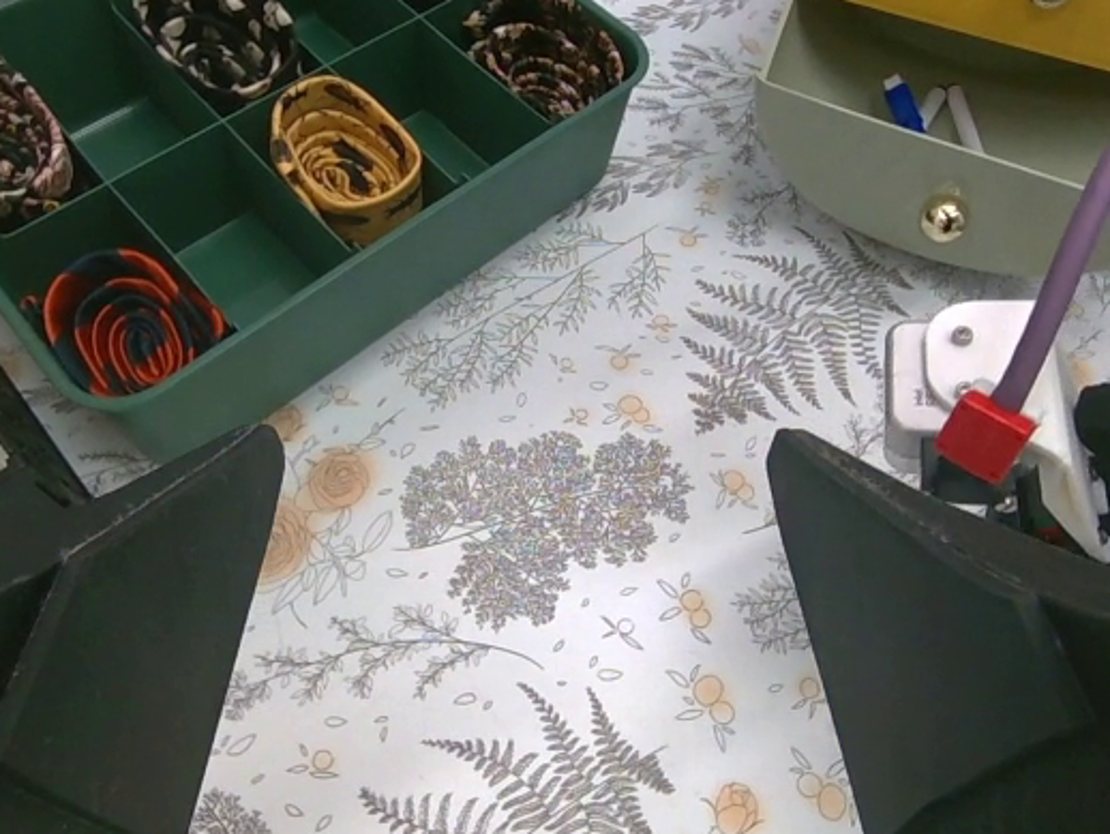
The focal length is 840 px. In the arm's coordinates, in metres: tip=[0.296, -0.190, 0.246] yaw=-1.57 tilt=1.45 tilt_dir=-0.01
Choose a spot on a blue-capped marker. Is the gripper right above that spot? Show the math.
Blue-capped marker: pixel (898, 93)
Spot straight below the gripper: (479, 693)
Offset right in the picture ≈ 0.220 m
Offset up in the picture ≈ 0.306 m
Picture right, in the arm's axes = (cos(yaw), sin(yaw)) = (cos(-1.57), sin(-1.57)) = (0.001, -1.000)
Picture up, in the arm's axes = (-sin(yaw), cos(yaw)) = (1.000, 0.001)
Move = offset right · picture right + offset up · picture up = 0.220 · (0.001, -1.000) + 0.306 · (1.000, 0.001) = (0.306, -0.220) m
Goal = tip + move = (0.296, -0.190) + (0.306, -0.220) = (0.602, -0.410) m
Length of the move = √(0.306² + (-0.220)²) = 0.377 m
Lined up (within 0.02 m)? 0.377 ≥ 0.02, so no
